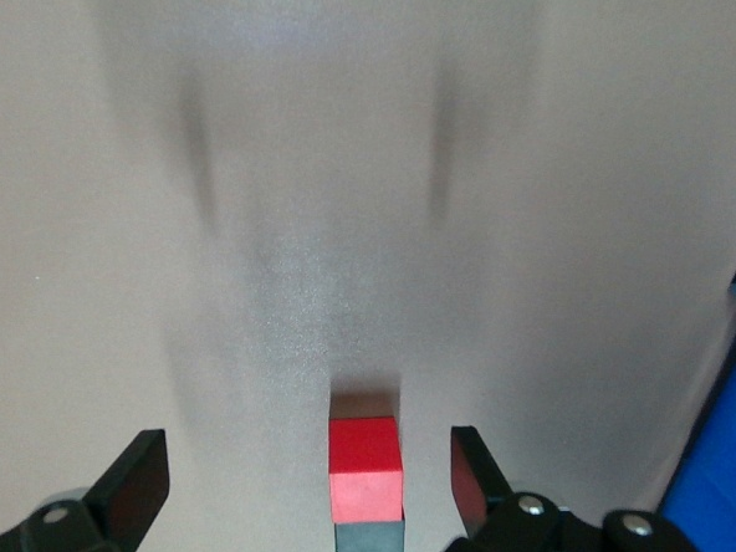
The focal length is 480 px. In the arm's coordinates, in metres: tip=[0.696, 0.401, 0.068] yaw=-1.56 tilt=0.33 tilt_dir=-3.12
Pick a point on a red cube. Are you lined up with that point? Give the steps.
Red cube: pixel (363, 464)
Spot straight below the gripper: (315, 323)
Offset right in the picture ≈ 0.021 m
Offset up in the picture ≈ -0.058 m
Picture right, in the arm's axes = (cos(yaw), sin(yaw)) = (cos(-1.56), sin(-1.56)) = (0.011, -1.000)
Picture up, in the arm's axes = (-sin(yaw), cos(yaw)) = (1.000, 0.011)
Move = offset right · picture right + offset up · picture up = 0.021 · (0.011, -1.000) + (-0.058) · (1.000, 0.011) = (-0.058, -0.022) m
Goal = tip + move = (0.696, 0.401) + (-0.058, -0.022) = (0.638, 0.379) m
Length of the move = √((-0.058)² + (-0.022)²) = 0.062 m
Lined up (within 0.02 m)? 0.062 ≥ 0.02, so no
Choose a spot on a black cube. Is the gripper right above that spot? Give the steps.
Black cube: pixel (369, 538)
Spot straight below the gripper: (315, 323)
Offset right in the picture ≈ 0.025 m
Offset up in the picture ≈ -0.108 m
Picture right, in the arm's axes = (cos(yaw), sin(yaw)) = (cos(-1.56), sin(-1.56)) = (0.011, -1.000)
Picture up, in the arm's axes = (-sin(yaw), cos(yaw)) = (1.000, 0.011)
Move = offset right · picture right + offset up · picture up = 0.025 · (0.011, -1.000) + (-0.108) · (1.000, 0.011) = (-0.108, -0.026) m
Goal = tip + move = (0.696, 0.401) + (-0.108, -0.026) = (0.588, 0.375) m
Length of the move = √((-0.108)² + (-0.026)²) = 0.111 m
Lined up (within 0.02 m)? 0.111 ≥ 0.02, so no
